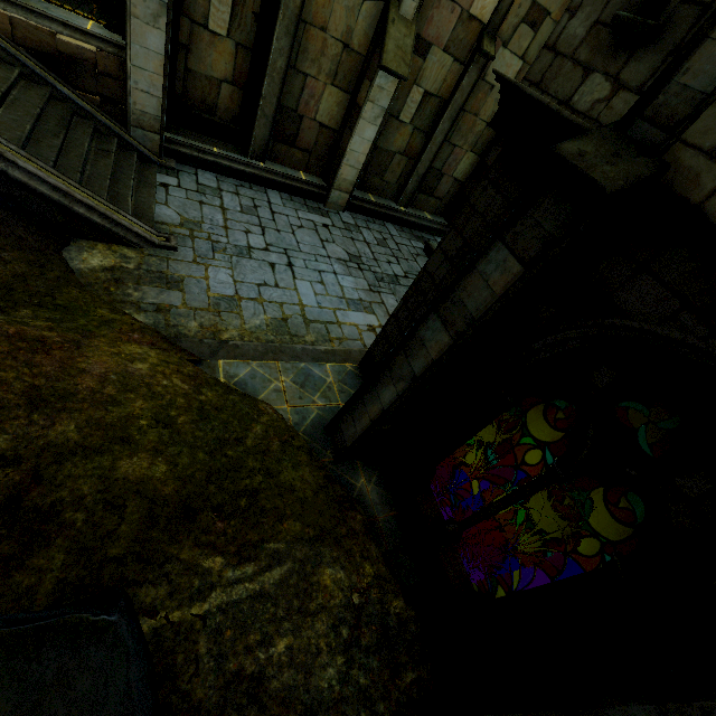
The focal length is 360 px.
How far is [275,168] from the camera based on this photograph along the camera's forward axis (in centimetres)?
1205

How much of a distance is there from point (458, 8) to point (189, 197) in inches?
378

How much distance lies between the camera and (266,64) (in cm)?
995

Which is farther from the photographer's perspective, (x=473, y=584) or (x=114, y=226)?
(x=114, y=226)

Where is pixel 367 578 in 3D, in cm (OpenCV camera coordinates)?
(12, 285, 462)

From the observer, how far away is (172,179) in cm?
998

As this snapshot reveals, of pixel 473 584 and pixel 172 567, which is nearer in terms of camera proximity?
pixel 172 567

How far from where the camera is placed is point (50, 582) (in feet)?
10.6

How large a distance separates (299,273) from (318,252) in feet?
4.93

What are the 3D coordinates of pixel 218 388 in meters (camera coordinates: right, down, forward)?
(-2.29, 0.51, 5.89)

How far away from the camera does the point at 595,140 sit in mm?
3262

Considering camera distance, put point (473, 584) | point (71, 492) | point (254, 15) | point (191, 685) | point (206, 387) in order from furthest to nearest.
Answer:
point (254, 15)
point (206, 387)
point (473, 584)
point (71, 492)
point (191, 685)

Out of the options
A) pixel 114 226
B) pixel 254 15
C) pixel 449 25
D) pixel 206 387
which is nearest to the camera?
pixel 206 387

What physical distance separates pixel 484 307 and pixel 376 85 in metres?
9.95

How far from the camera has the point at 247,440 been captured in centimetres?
531

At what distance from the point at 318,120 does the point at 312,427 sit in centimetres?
1050

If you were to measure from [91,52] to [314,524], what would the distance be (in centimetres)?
1126

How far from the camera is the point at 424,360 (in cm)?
461

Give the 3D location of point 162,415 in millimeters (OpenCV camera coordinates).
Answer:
(-2586, 763, 4742)

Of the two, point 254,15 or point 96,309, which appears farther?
point 254,15

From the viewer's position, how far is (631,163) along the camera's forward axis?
3008 mm

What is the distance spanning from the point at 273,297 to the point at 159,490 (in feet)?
17.7

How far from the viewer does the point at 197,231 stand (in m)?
8.98
